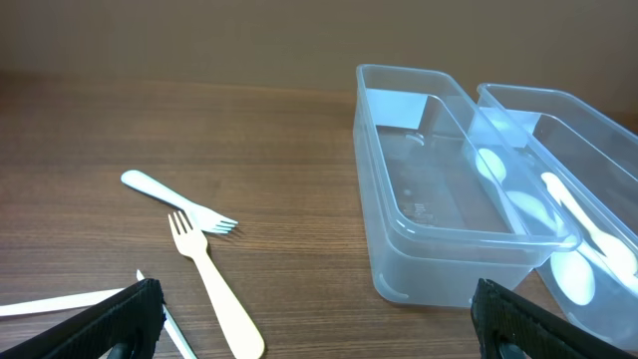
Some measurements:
On which side, left or right, of the fingers is the cream fork seen at (240, 330)? Tell me briefly.

Left, no doubt.

How far do I need to slide sideways to line up with the white spoon seen at (623, 262)? Tell me briefly.

Probably 21.9 centimetres to the right.

What distance is the white plastic fork seen at (213, 223) from the robot's fingertips? Tell me briefly.

Roughly 24.7 centimetres.

Looking through the gripper camera, what's the vertical distance between the gripper's aim line and the cream fork seen at (240, 330)? Answer in a sentence.

Move 13.4 centimetres down.

How far forward along the approach axis does the white spoon seen at (623, 262) sit relative to the gripper's fingertips? Tell me briefly.

11.1 centimetres along the approach axis.

What's the approach distance from the fingertips to the cream fork seen at (240, 330)? Answer in a sentence.

That'd be 9.5 centimetres.

